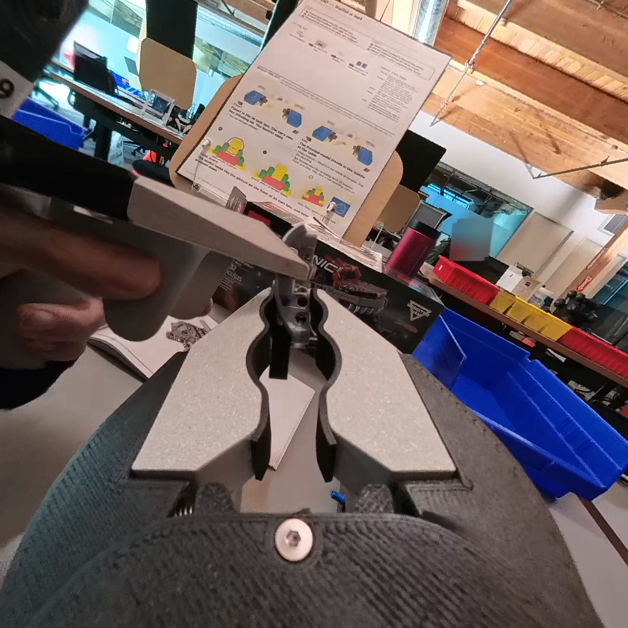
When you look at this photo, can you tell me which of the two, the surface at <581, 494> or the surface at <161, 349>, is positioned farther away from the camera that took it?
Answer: The surface at <581, 494>
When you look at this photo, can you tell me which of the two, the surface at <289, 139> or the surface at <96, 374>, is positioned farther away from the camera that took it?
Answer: The surface at <289, 139>
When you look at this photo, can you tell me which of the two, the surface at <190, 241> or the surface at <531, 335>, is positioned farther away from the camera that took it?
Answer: The surface at <531, 335>
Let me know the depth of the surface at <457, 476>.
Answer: 0.065 metres
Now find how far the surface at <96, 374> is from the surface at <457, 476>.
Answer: 0.258 metres
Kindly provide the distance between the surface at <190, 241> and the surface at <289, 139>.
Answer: 0.492 metres
